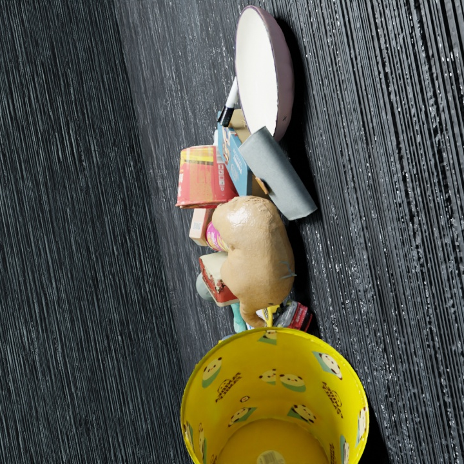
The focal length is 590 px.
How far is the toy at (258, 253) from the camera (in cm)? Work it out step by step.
Edges: (243, 196), (264, 326)
Physical span ≈ 20.0 cm
Span in the image = sqrt((264 - 243)^2 + (326 - 196)^2) = 132 px
Distance from the camera = focal length * physical span / span in the image = 590 * 20.0 / 132 = 89.4 cm
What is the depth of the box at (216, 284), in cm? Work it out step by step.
Edges: (212, 253), (224, 306)
Physical span ≈ 11.3 cm
Span in the image = sqrt((224 - 212)^2 + (306 - 253)^2) = 54 px
Distance from the camera = focal length * physical span / span in the image = 590 * 11.3 / 54 = 123.5 cm
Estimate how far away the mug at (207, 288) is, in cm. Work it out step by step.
Edges: (210, 254), (204, 299)
Physical span ≈ 10.8 cm
Span in the image = sqrt((210 - 204)^2 + (299 - 254)^2) = 45 px
Distance from the camera = focal length * physical span / span in the image = 590 * 10.8 / 45 = 141.6 cm
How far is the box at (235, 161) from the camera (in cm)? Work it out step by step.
Edges: (234, 109), (269, 198)
Physical span ≈ 15.5 cm
Span in the image = sqrt((269 - 234)^2 + (198 - 109)^2) = 96 px
Distance from the camera = focal length * physical span / span in the image = 590 * 15.5 / 96 = 95.3 cm
